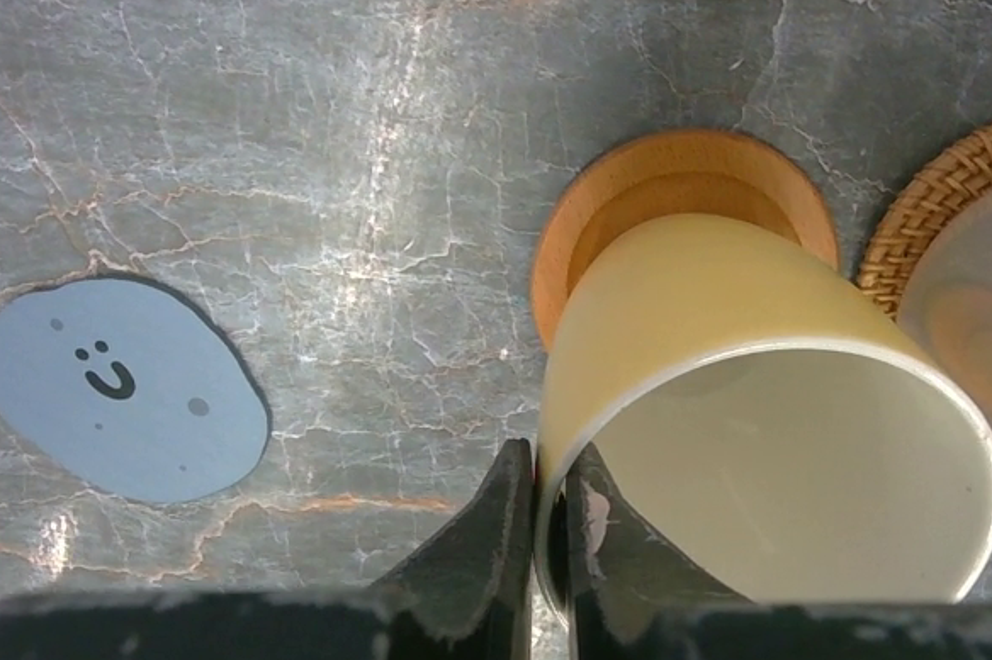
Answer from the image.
Tell me if the fingertips are on the left or right side of the wooden coaster seen at (682, 172) as seen in the image.
Left
To get to the wooden coaster seen at (682, 172), must the blue smiley disc move right or left in the picture?
Right
After the gripper moves 5 centimeters in its pointing direction, are the fingertips beyond the point level with the blue smiley disc?
No
Does 10 centimeters of forward motion overshoot the wooden coaster seen at (682, 172), in terms of where the gripper's fingertips end up?
Yes
